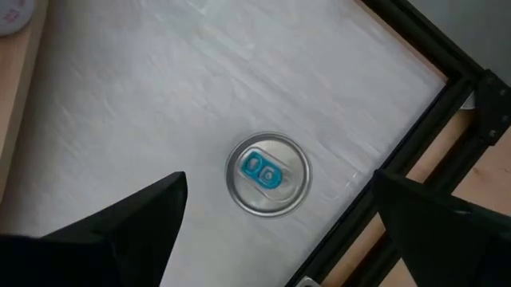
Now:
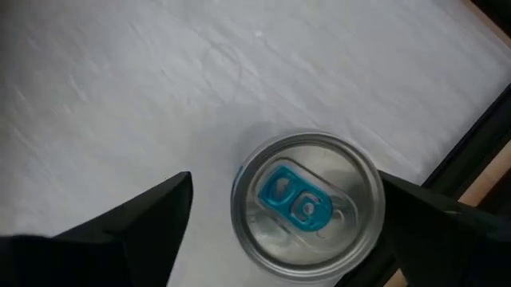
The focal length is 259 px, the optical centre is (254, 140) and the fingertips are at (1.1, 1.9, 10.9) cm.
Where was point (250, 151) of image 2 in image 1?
[234, 145]
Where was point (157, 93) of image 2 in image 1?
[168, 109]
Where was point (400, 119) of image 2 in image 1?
[354, 125]
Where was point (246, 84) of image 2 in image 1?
[237, 101]
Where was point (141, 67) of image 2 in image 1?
[156, 89]
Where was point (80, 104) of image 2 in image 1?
[109, 116]
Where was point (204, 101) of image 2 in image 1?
[204, 115]
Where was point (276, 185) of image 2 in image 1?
[250, 162]
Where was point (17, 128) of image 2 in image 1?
[61, 136]
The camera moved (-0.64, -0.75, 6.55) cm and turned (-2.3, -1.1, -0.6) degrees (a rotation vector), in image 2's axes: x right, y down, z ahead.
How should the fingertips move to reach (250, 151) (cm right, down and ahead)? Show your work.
Match in image 1: (234, 145)
Lens distortion: small, but the parallax is too slight for a reliable depth
Depth ≈ 21.3 cm
Right of the camera = (x - centre x) × depth / focal length = (250 - 254) × 21.3 / 259 = -0.3 cm
Down from the camera = (y - centre y) × depth / focal length = (151 - 140) × 21.3 / 259 = 0.9 cm
Offset = (right, down, depth) - fingertips = (-0.3, 0.9, 21.3) - (1.1, 1.9, 10.9) = (-1.4, -1.0, 10.4) cm
Is that point where the fingertips would close? no
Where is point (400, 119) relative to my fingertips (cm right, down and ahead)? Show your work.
Match in image 1: (354, 125)
Lens distortion: small
Corrected for the turn = (354, 125) rotated by (2.3, 1.1, 0.6) degrees = (360, 115)
Shift in x = 360 - 400 = -40 px
Pixels from centre = 360 - 254 = 106 px
Depth = (focal length × move right - pixels from centre × move ahead) / shift = (259 × (-0.64) - 106 × 6.55) / (-40) = (-165.76 - 694.3) / (-40) = -860.06 / (-40) = 21.5 cm
Right of the camera = (x - centre x) × depth / focal length = (400 - 254) × 21.5 / 259 = 12.1 cm
Down from the camera = (y - centre y) × depth / focal length = (119 - 140) × 21.5 / 259 = -1.7 cm
Offset = (right, down, depth) - fingertips = (12.1, -1.7, 21.5) - (1.1, 1.9, 10.9) = (11.0, -3.6, 10.6) cm
Is that point where the fingertips would close? no
